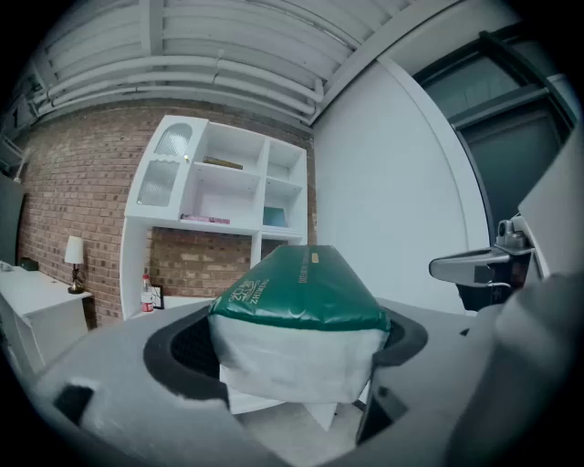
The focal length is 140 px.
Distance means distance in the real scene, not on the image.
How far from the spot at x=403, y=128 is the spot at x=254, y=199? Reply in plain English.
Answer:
About 109.1 cm, straight-line.
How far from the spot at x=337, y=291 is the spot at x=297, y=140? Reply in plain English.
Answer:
About 167.5 cm, straight-line.
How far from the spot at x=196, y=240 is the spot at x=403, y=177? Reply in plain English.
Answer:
About 135.5 cm, straight-line.
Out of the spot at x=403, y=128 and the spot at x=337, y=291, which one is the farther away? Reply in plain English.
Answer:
the spot at x=403, y=128
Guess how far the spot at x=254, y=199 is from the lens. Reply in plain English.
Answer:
The spot at x=254, y=199 sits about 87.6 cm away.
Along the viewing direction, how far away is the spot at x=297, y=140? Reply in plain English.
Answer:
Close to 136.1 cm.
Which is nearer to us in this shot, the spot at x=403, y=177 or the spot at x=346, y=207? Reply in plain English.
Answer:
The closer one is the spot at x=403, y=177.
